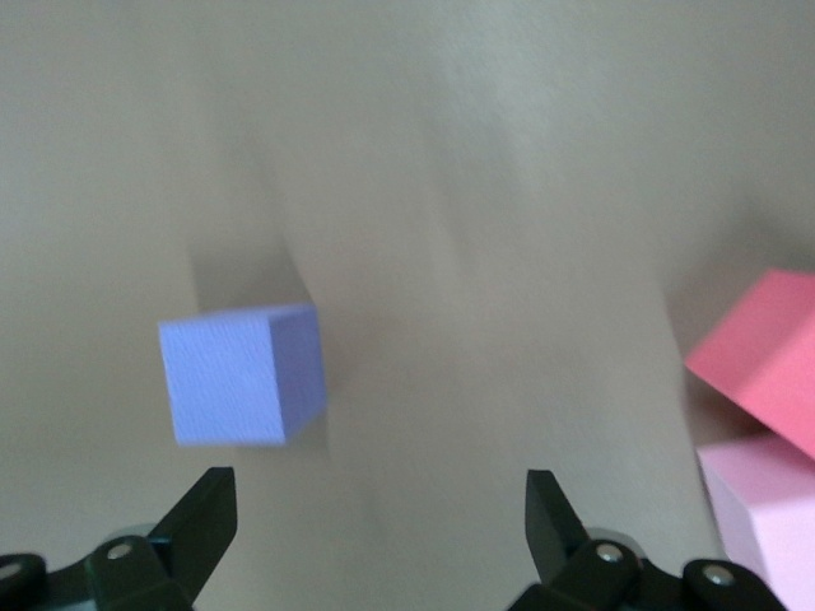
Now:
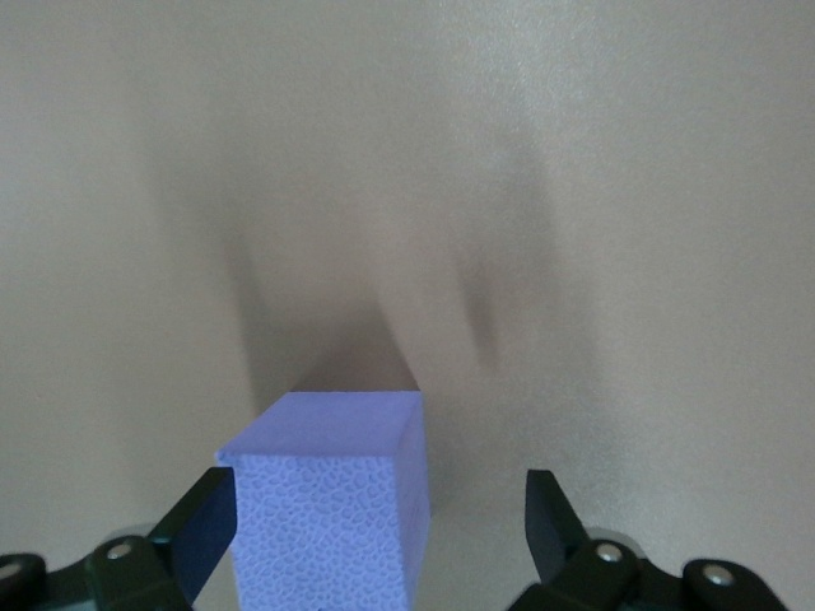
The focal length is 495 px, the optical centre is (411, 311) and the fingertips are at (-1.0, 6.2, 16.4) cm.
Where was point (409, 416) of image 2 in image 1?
[298, 315]
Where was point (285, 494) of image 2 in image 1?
[198, 351]
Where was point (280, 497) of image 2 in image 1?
[195, 352]
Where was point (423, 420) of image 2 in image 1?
[316, 327]
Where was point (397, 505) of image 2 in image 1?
[275, 356]
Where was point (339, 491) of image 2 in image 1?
[235, 345]
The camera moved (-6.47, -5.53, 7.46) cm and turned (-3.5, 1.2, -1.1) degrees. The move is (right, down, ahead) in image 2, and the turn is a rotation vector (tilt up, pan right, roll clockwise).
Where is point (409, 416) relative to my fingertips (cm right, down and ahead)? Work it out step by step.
Match in image 1: (298, 315)
Lens distortion: small
Corrected for the turn = (298, 315) rotated by (3.5, -1.2, 1.1) degrees = (287, 282)
Parallax in y = 282 − 416 = -134 px
Pixels from centre = 282 − 311 = -29 px
Depth = (focal length × move down − pixels from centre × move ahead) ÷ parallax = (495 × (-5.53) − (-29) × 7.46) ÷ (-134) = (-2737.35 − (-216.34)) ÷ (-134) = -2521.01 ÷ (-134) = 18.8 cm
Right of the camera = (x − centre x) × depth ÷ focal length = (409 − 411) × 18.8 ÷ 495 = -0.1 cm
Down from the camera = (y − centre y) × depth ÷ focal length = (416 − 311) × 18.8 ÷ 495 = 4.0 cm
From the fingertips = (right, down, depth) − fingertips = (-0.1, 4.0, 18.8) − (-1.0, 6.2, 16.4) = (0.9, -2.2, 2.4) cm
Is that point where the fingertips would close? no
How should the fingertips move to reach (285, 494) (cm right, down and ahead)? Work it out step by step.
Match in image 1: (198, 351)
Lens distortion: small
Corrected for the turn = (198, 351) rotated by (3.5, -1.2, 1.1) degrees = (186, 317)
Parallax in y = 317 − 494 = -177 px
Pixels from centre = 317 − 311 = 6 px
Depth = (focal length × move down − pixels from centre × move ahead) ÷ parallax = (495 × (-5.53) − 6 × 7.46) ÷ (-177) = (-2737.35 − 44.76) ÷ (-177) = -2782.11 ÷ (-177) = 15.7 cm
Right of the camera = (x − centre x) × depth ÷ focal length = (285 − 411) × 15.7 ÷ 495 = -4.0 cm
Down from the camera = (y − centre y) × depth ÷ focal length = (494 − 311) × 15.7 ÷ 495 = 5.8 cm
From the fingertips = (right, down, depth) − fingertips = (-4.0, 5.8, 15.7) − (-1.0, 6.2, 16.4) = (-3.0, -0.4, -0.7) cm
Is that point where the fingertips would close? maybe
